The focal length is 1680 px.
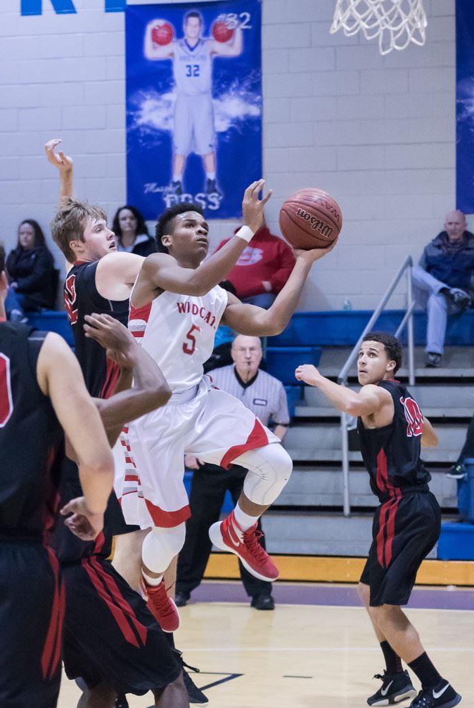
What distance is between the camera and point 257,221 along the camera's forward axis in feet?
21.5

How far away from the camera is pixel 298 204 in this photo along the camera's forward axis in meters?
7.34

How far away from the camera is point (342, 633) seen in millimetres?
10473

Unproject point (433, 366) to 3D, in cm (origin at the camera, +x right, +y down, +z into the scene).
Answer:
(183, 11, 1567)

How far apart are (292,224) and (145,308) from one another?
0.73 meters

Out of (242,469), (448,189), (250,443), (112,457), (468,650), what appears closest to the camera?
(112,457)

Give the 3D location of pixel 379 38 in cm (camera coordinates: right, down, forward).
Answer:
(144, -319, 1698)

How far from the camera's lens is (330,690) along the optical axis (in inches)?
326

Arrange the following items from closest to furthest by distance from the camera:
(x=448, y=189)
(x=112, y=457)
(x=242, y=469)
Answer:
(x=112, y=457), (x=242, y=469), (x=448, y=189)

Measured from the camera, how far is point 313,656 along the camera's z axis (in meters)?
9.46

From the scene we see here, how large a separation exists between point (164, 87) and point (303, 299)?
267cm

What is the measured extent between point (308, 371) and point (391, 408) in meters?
0.79

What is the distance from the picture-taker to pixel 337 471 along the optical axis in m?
14.3

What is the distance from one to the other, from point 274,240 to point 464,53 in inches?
104

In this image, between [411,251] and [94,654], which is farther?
[411,251]

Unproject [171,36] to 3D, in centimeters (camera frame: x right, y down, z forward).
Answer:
(-68, -333, 1762)

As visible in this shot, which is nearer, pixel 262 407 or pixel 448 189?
pixel 262 407

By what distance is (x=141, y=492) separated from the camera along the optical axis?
23.3ft

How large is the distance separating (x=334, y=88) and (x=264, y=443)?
413 inches

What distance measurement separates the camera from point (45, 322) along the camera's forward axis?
671 inches

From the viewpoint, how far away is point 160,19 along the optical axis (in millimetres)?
17642

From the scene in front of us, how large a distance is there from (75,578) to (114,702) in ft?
1.83
